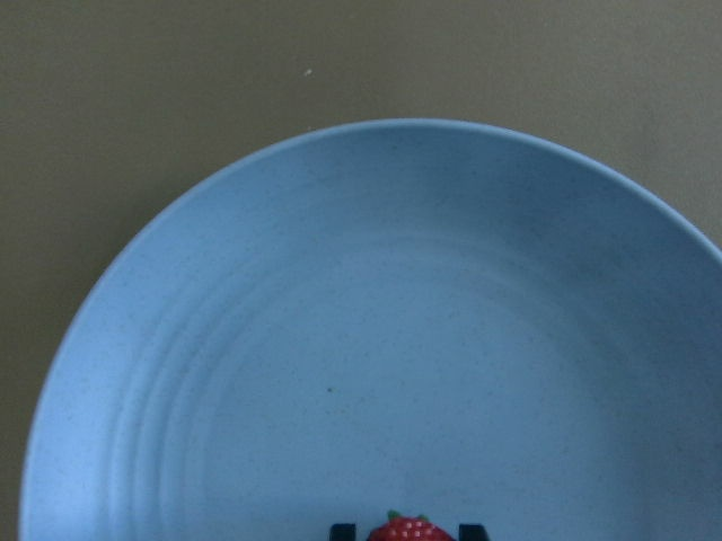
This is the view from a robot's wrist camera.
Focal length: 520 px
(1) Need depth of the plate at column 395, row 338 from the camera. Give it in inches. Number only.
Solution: 7.0
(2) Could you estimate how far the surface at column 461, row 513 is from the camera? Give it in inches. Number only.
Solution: 6.6
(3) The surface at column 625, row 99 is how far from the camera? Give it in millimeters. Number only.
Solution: 181
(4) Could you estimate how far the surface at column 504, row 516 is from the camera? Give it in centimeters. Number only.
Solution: 16.6
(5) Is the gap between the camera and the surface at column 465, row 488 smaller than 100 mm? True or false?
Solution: false
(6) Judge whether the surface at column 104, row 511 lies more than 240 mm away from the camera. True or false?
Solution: false
